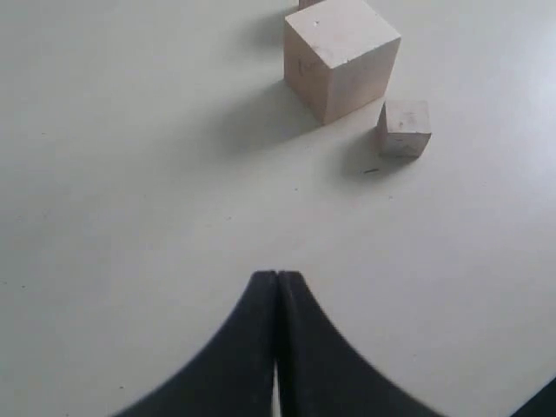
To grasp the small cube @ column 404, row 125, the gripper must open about 4.8cm.
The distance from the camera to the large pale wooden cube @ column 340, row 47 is 39.0cm.
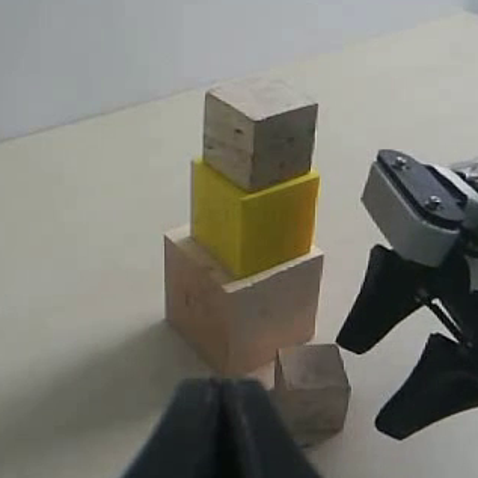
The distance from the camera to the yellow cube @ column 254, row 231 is 46.0cm.
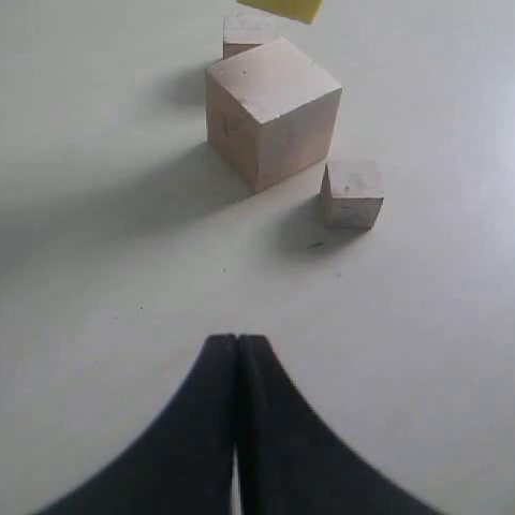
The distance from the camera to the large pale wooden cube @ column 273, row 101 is 40.4cm.
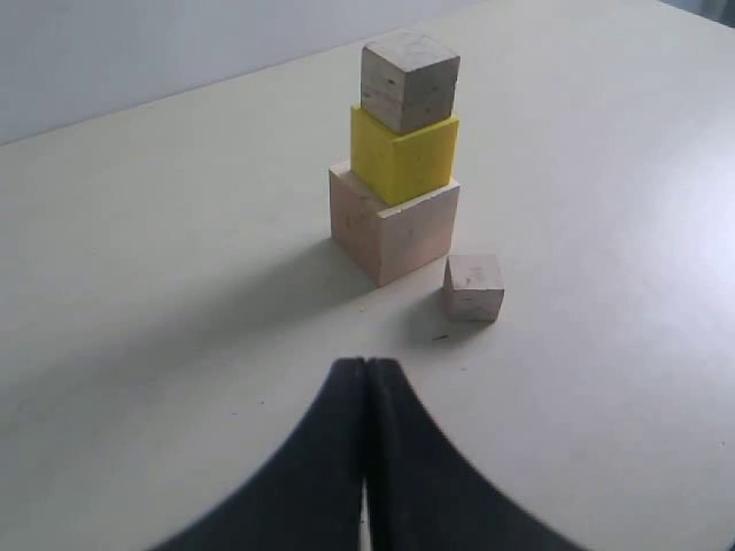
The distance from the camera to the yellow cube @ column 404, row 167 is 42.1cm.
